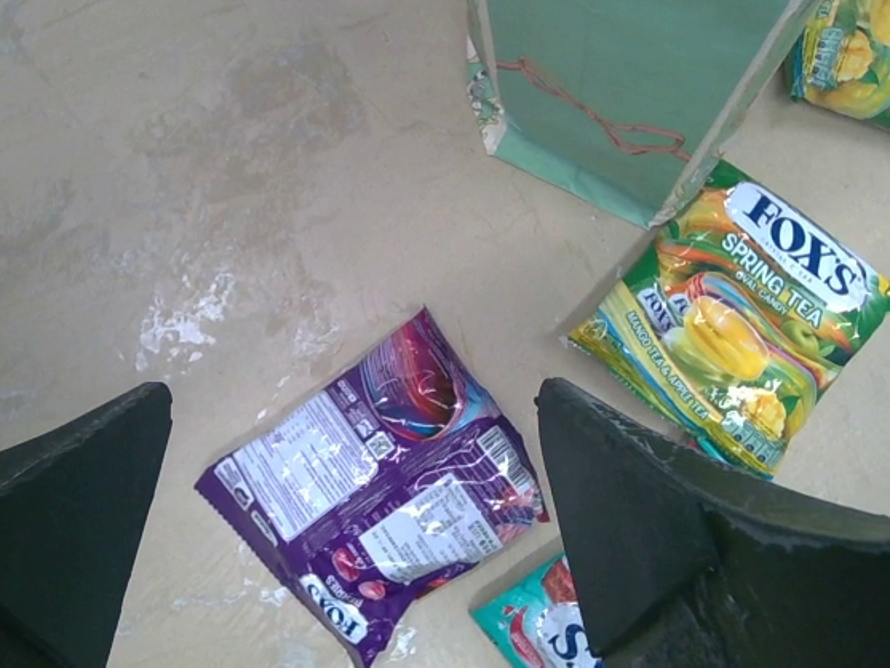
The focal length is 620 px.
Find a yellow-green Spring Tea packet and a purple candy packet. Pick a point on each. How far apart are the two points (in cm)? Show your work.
Yellow-green Spring Tea packet: at (732, 325), depth ≈ 34.5 cm
Purple candy packet: at (395, 480), depth ≈ 32.8 cm
Difference in the image plane ≈ 20.5 cm
Depth difference = 34.5 - 32.8 = 1.7 cm
Total distance = √(difference in the image plane² + depth difference²) = √(20.5² + 1.7²) = 20.6 cm
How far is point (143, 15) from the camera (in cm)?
41.1
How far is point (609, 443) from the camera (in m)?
0.103
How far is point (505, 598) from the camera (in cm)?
33.3
